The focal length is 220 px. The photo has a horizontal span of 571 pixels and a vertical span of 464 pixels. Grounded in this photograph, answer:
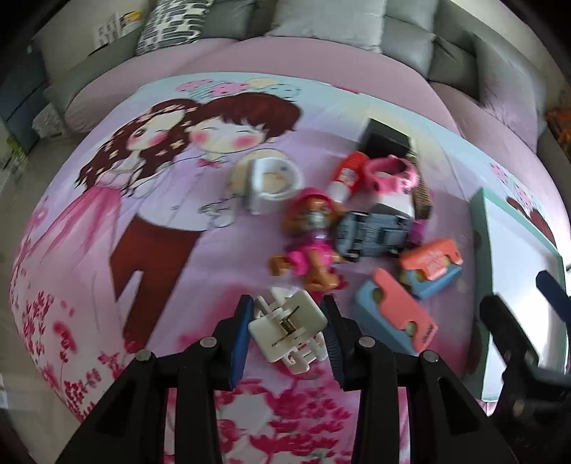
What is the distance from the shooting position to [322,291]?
15.6 centimetres

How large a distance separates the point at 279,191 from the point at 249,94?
0.201 metres

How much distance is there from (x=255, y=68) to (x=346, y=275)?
47.0cm

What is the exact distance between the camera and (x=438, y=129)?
0.275 meters

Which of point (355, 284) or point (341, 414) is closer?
point (341, 414)

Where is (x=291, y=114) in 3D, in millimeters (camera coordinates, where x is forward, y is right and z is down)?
(247, 9, -169)

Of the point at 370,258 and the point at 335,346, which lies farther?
the point at 370,258

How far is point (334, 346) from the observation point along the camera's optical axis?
3.32 inches

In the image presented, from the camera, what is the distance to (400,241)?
16.3cm

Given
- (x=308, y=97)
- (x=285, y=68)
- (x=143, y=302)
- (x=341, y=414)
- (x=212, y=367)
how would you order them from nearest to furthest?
(x=212, y=367), (x=341, y=414), (x=143, y=302), (x=308, y=97), (x=285, y=68)

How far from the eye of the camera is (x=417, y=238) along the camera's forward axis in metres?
0.176

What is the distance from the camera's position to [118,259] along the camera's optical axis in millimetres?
158

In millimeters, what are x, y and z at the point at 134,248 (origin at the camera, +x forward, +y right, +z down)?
(164, -135, 2)

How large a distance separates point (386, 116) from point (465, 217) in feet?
0.626

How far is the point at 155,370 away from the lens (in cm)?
6.0

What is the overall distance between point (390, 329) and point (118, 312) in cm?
21.1

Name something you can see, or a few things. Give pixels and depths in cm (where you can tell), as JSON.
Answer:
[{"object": "white cup", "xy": [271, 178], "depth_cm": 20.3}, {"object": "tray", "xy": [517, 242]}, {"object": "white spring clip", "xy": [287, 323], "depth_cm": 10.7}, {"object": "red-capped bottle", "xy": [348, 175], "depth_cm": 18.8}, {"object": "black box", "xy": [385, 141], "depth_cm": 19.0}, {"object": "grey toy car", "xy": [375, 232], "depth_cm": 15.3}]

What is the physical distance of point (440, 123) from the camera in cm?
32.3
